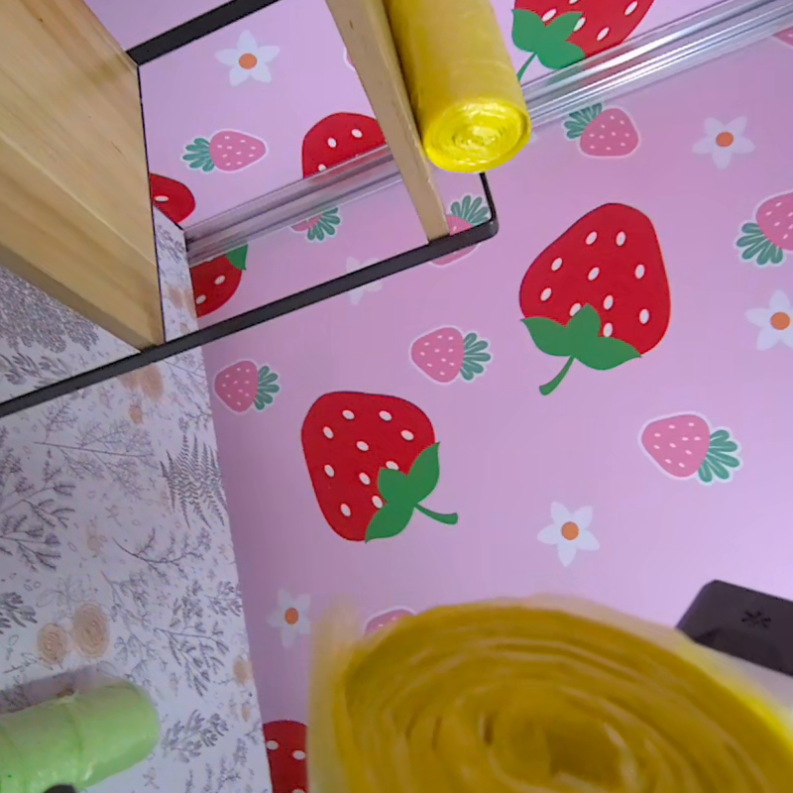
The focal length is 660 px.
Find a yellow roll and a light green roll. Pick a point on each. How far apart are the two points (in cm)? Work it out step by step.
Yellow roll: at (462, 84), depth ≈ 28.4 cm
Light green roll: at (79, 737), depth ≈ 40.3 cm
Offset across the image ≈ 38.2 cm
Depth offset = 40.3 - 28.4 = 11.9 cm
Total distance = sqrt(offset across the image^2 + depth offset^2) = sqrt(38.2^2 + 11.9^2) = 40.0 cm
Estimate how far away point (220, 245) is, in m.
0.860
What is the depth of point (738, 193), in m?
0.706
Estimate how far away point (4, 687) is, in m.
0.414
